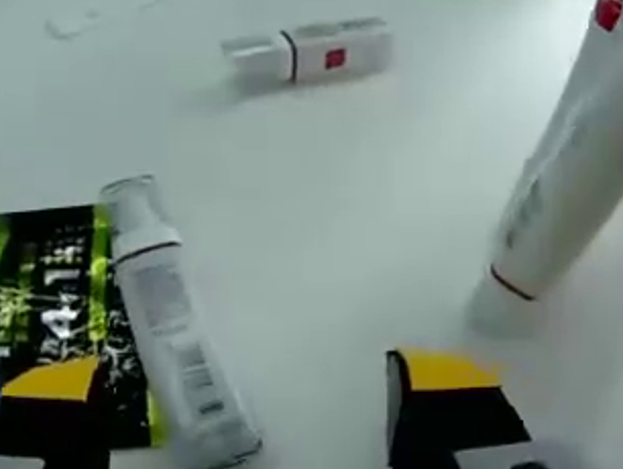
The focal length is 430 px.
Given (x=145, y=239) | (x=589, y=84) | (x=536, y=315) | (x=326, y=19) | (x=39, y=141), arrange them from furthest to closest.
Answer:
(x=326, y=19) > (x=39, y=141) > (x=536, y=315) > (x=145, y=239) > (x=589, y=84)

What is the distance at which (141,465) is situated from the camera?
132 mm

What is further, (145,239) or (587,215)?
(145,239)

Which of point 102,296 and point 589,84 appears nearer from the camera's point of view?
point 589,84

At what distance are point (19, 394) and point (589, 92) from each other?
167mm

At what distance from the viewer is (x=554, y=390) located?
0.534ft

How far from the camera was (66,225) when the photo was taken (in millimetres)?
185

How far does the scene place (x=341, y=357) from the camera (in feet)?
0.55

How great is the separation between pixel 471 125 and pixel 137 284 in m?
0.22

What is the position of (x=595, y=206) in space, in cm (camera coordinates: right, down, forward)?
(8.8, -0.4, 11.1)

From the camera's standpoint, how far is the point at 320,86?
10.75 inches

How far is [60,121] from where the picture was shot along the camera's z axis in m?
0.23

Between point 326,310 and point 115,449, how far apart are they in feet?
0.33

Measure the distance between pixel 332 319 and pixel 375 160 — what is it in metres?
0.10

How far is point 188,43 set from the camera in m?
0.29

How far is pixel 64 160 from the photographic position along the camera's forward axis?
0.21 m

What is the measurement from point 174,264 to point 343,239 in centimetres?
8.2

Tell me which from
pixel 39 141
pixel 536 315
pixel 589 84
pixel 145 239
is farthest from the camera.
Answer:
pixel 39 141

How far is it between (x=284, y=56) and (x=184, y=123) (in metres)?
0.08

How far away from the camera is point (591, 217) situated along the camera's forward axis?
0.377 feet

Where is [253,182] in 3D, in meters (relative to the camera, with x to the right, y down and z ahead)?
(-0.030, -0.026, 0.218)

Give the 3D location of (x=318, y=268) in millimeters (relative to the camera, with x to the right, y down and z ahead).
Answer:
(3, 15, 192)
